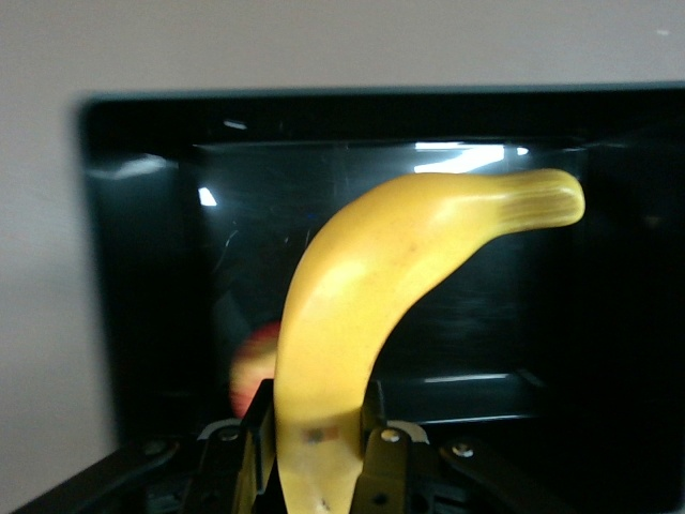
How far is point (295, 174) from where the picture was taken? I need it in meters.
Roughly 0.295m
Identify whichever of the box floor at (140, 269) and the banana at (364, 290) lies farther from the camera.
The box floor
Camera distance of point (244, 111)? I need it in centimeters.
Roughly 21.8cm
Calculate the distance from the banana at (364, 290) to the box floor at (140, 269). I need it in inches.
Roughly 6.7in
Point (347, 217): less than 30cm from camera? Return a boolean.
True
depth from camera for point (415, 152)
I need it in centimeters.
Roughly 29.7cm
